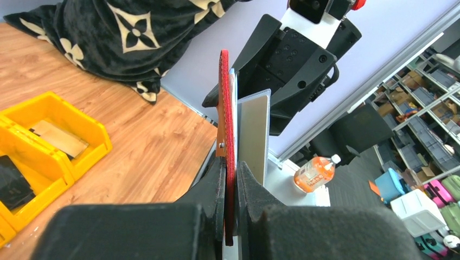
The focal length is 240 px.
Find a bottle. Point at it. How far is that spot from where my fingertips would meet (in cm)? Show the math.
Where the fingertips would meet: at (233, 161), depth ≈ 14.9 cm
Bottle: at (313, 175), depth ≈ 91.7 cm
Forward = object depth − fingertip depth = 91.7 − 14.9 = 76.8 cm
Right of the fingertips ≈ 31.3 cm
Down from the fingertips ≈ 15.2 cm
Straight-line distance = √(forward² + right² + down²) = √(76.8² + 31.3² + 15.2²) = 84.3 cm
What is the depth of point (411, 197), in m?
3.170
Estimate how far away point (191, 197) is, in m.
0.084
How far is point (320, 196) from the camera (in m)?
1.039
